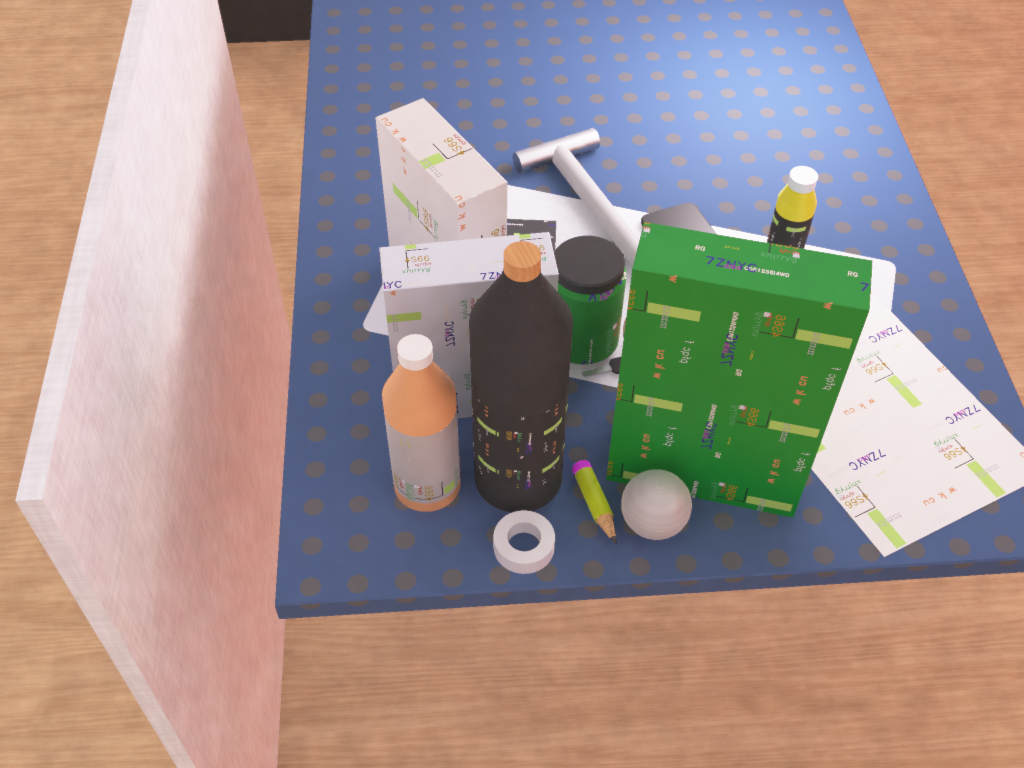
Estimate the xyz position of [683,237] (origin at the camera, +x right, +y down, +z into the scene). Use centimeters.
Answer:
(14.0, -11.9, 93.5)

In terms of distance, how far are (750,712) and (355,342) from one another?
1.068 m

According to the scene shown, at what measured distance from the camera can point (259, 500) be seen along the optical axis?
1838 mm

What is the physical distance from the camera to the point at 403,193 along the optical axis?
120.7cm

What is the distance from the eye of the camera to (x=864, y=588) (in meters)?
2.081

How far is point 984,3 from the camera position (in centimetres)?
324.9

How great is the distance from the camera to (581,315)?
117.3 centimetres

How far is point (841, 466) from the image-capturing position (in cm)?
115.9

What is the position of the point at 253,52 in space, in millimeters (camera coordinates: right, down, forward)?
(-695, -891, 3084)

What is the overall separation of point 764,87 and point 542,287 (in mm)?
768

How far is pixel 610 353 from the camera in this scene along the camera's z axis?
1.239 m

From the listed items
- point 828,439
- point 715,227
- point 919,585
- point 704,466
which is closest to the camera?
point 704,466

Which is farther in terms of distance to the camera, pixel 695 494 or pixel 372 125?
pixel 372 125

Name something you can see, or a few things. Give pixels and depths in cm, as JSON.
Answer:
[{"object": "jar", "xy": [592, 294], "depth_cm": 115.3}, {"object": "bottle", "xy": [422, 428], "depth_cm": 101.7}]

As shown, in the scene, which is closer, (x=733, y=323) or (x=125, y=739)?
(x=733, y=323)

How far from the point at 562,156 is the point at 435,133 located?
294 millimetres

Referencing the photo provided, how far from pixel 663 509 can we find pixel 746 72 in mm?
767

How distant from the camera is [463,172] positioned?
112.5cm
